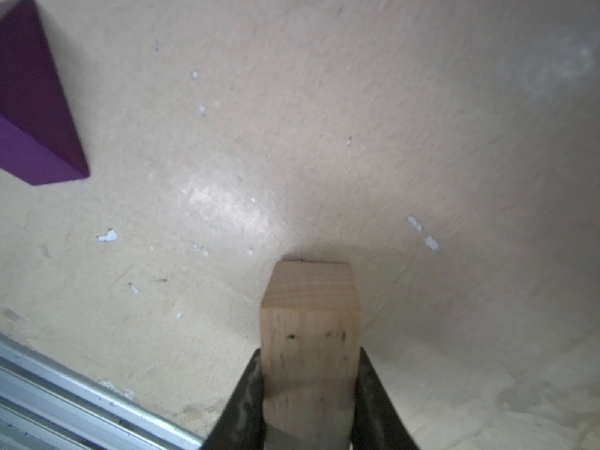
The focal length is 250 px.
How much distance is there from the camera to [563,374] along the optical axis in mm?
96

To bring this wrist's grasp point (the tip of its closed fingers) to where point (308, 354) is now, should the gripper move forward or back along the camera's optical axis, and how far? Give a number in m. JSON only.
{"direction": "back", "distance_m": 0.021}

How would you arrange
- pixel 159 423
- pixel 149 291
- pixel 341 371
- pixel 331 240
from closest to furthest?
pixel 341 371, pixel 331 240, pixel 149 291, pixel 159 423

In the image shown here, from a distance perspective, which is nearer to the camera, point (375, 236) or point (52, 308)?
point (375, 236)

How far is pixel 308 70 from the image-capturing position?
0.080 meters

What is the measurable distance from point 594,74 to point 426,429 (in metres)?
0.136

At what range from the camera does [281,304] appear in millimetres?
73

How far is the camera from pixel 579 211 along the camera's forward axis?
0.260 ft

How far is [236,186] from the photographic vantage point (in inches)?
3.74

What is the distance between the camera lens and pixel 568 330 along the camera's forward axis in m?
0.091

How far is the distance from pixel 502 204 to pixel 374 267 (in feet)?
0.153

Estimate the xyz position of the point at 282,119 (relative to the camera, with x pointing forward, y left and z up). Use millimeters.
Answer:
(86, 6, 33)

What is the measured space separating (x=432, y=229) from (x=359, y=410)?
2.33 inches

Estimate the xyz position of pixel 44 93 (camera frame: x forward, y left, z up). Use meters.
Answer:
(0.089, 0.087, 0.042)

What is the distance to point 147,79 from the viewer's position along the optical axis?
0.089 m

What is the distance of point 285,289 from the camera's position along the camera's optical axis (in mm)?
80

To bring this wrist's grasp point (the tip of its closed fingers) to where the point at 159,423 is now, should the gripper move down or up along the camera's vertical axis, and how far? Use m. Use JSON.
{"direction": "down", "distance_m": 0.052}

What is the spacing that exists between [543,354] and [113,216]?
0.178 m

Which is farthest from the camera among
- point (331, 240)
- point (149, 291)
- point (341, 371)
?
point (149, 291)

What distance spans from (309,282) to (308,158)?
0.039m

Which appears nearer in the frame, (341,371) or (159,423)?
(341,371)

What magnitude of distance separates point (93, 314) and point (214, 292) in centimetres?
6.5

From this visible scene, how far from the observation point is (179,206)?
0.101 m

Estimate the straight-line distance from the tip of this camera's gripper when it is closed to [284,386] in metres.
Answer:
0.020

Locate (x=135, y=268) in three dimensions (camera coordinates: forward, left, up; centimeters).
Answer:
(11.3, 7.1, -1.8)

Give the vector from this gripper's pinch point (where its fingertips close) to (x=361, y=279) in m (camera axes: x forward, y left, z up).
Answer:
(0.003, -0.022, 0.030)

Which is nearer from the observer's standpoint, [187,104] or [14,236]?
[187,104]
